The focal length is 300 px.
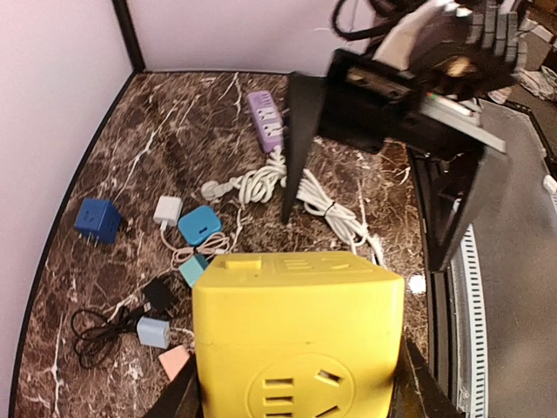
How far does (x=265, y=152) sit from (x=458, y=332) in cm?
49.3

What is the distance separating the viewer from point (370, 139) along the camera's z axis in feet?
0.62

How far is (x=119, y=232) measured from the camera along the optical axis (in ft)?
1.63

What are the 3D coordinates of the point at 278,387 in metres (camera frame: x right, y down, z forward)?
(0.002, 0.049, 0.072)

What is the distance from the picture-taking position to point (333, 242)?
0.49 meters

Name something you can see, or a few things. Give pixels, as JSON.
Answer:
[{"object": "thin black cable", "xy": [97, 331]}]

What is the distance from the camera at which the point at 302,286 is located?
0.07 meters

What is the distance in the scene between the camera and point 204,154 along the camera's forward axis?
1.912ft

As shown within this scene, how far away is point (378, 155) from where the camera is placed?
0.59 metres

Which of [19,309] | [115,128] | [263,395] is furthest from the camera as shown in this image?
[115,128]

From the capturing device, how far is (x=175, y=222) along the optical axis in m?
0.49

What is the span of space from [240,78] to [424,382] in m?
0.76

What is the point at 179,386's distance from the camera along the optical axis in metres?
0.07

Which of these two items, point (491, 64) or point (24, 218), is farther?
point (24, 218)

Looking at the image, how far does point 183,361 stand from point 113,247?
0.791 feet

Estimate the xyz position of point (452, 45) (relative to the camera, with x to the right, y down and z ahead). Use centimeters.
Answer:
(6.3, -5.7, 8.0)

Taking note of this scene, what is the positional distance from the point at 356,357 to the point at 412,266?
0.46 m

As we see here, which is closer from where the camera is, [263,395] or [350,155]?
[263,395]
